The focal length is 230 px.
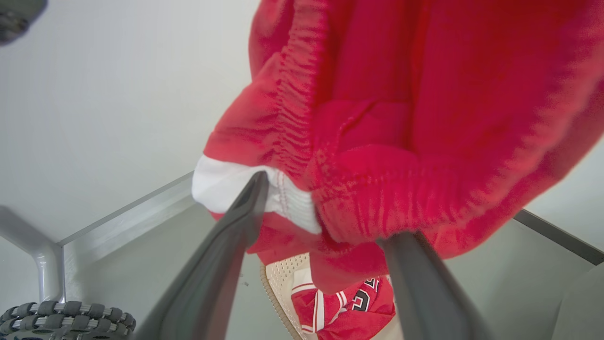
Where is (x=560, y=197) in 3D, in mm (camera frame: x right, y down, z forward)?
(637, 68, 556)

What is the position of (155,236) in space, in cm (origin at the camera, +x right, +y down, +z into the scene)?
(-38.1, 17.6, 61.0)

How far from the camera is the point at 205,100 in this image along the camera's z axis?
71.6cm

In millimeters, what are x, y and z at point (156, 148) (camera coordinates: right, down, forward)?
(-390, -55, 629)

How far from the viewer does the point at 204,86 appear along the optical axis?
0.692m

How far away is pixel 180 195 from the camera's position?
2.328 ft

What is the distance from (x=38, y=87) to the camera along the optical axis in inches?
14.96

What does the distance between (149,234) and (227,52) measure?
547mm

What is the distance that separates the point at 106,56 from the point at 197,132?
339mm

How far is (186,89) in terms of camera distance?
0.646 m

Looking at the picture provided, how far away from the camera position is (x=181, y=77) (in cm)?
61.1

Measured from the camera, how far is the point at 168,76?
56.6 centimetres

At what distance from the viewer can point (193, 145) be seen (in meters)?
0.751

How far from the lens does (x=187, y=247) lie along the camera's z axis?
0.605 meters

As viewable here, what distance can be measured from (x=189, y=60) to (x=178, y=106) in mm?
127

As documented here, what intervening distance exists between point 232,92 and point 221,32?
17.3 cm
